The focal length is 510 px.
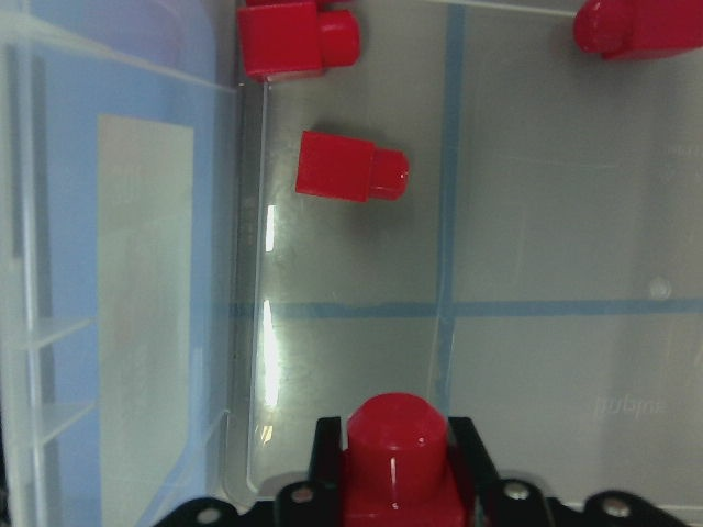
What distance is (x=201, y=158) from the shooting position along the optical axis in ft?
0.76

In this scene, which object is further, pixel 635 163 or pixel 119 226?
pixel 635 163

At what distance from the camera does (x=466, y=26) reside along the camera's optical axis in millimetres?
274

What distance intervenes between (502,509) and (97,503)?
0.14m

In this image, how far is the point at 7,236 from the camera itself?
0.12 meters

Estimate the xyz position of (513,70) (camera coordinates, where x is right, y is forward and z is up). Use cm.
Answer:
(8.7, 28.0, 10.7)

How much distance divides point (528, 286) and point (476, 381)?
0.07 m

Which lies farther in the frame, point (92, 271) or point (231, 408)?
point (231, 408)

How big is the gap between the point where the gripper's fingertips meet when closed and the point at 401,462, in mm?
38

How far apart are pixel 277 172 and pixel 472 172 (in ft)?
0.36

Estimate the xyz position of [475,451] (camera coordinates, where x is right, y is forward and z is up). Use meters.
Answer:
(0.030, 0.126, -0.046)

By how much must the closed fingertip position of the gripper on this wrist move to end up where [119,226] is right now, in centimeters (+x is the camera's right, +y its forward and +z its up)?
(-8.9, 0.6, 7.0)

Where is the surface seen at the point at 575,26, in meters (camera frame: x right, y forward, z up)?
(0.114, 0.263, 0.124)

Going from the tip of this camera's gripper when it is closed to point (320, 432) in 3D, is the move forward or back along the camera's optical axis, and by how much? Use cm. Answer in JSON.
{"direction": "back", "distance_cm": 2.2}

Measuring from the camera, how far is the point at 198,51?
218mm

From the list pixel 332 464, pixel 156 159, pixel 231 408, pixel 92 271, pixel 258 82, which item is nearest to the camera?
pixel 332 464

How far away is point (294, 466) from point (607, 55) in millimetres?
299

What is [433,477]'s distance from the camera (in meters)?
0.12

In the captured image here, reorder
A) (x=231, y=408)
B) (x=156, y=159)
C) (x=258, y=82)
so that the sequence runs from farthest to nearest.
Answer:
(x=231, y=408) → (x=258, y=82) → (x=156, y=159)

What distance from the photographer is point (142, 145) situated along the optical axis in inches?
6.92

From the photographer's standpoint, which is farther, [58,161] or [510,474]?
[510,474]

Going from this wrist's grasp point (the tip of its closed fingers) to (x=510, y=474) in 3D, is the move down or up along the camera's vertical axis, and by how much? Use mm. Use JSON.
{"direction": "down", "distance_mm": 80}

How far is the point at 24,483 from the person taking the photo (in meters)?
0.14

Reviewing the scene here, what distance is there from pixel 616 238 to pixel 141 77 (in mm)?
268

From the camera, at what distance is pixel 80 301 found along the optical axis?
0.493 ft

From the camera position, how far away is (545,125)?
287 millimetres

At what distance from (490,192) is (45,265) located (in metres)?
0.23
